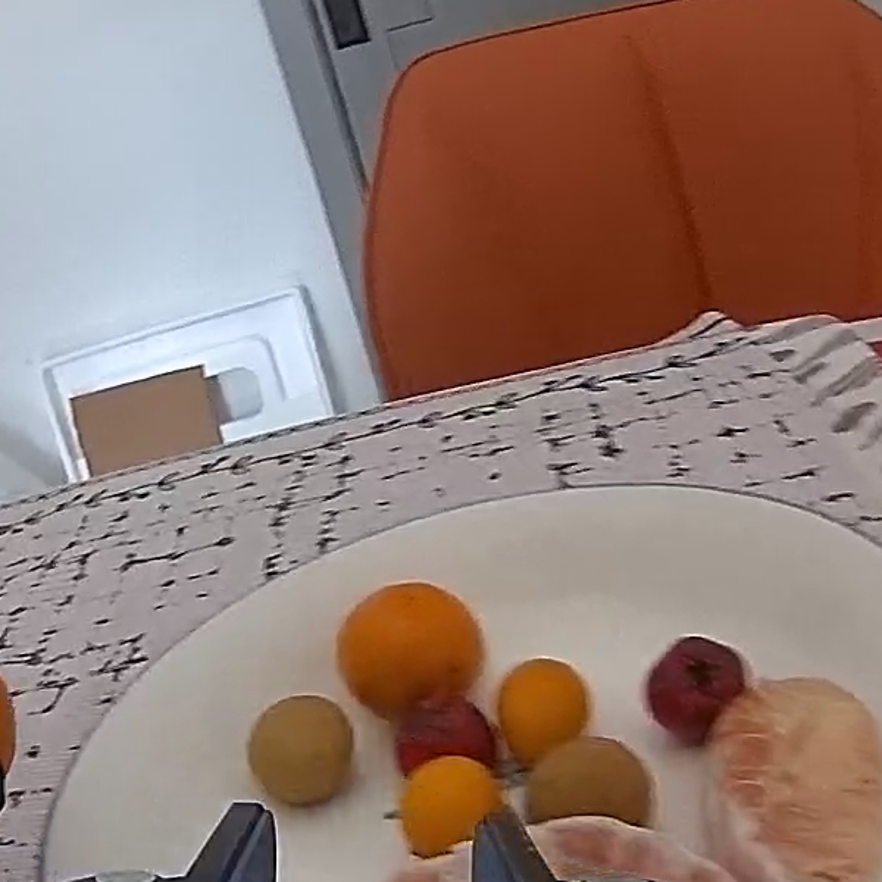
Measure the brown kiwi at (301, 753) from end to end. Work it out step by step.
Physical size ≈ 2.8 cm
Edges: (301, 696), (301, 809)
Size in the image = 809 - 696 = 113 px
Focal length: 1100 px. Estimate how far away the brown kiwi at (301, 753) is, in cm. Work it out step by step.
Distance from the camera = focal length * physical size / size in the image = 1100 * 2.8 / 113 = 27.3 cm
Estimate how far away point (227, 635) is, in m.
0.302
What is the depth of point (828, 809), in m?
0.196
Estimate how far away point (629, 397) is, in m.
0.450
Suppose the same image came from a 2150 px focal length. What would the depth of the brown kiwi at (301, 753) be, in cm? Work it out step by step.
Distance from the camera = focal length * physical size / size in the image = 2150 * 2.8 / 113 = 53.3 cm
